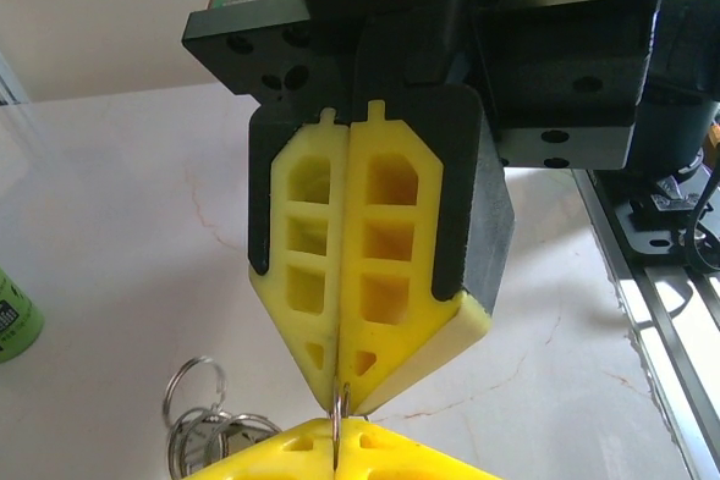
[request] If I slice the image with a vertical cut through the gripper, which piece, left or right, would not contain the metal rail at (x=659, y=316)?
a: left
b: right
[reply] a: left
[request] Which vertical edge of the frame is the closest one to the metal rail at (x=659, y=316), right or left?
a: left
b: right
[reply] b: right
